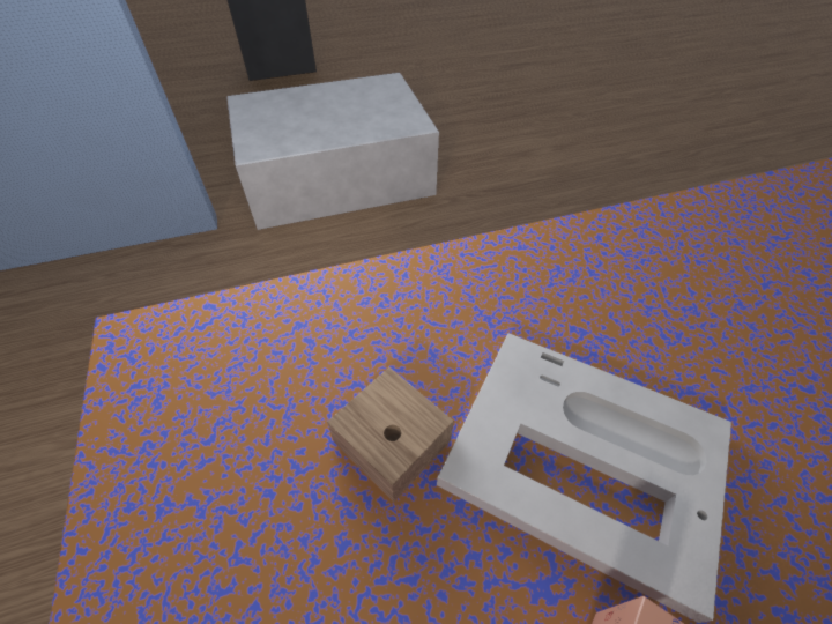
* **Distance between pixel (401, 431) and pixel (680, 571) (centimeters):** 21.5
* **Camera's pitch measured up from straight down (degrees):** 39
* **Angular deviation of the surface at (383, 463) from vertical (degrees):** 89
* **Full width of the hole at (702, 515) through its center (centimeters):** 0.7
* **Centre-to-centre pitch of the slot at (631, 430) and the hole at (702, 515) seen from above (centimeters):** 7.4
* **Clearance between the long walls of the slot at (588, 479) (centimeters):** 4.0
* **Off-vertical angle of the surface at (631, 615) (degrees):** 1
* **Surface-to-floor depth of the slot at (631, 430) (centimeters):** 1.0
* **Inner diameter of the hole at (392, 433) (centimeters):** 1.4
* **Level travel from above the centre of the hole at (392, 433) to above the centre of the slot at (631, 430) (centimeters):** 19.8
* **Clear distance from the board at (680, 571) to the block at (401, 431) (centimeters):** 0.6
